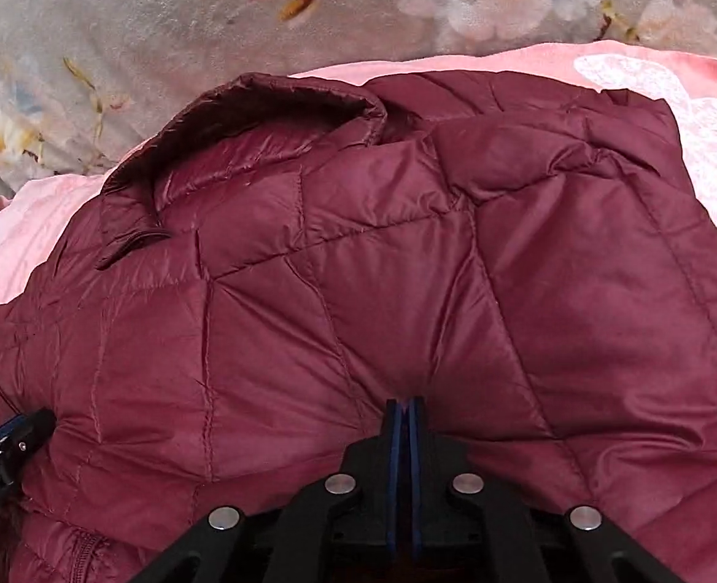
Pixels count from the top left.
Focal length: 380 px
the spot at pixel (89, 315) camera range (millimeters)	180
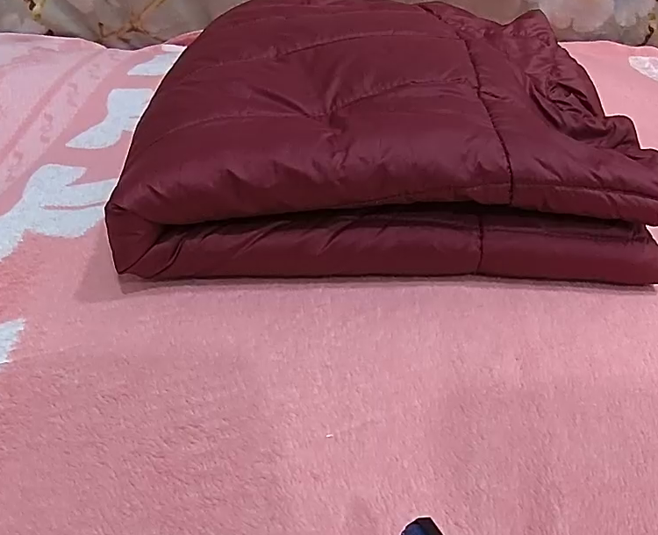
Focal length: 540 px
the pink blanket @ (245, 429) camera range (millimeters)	164
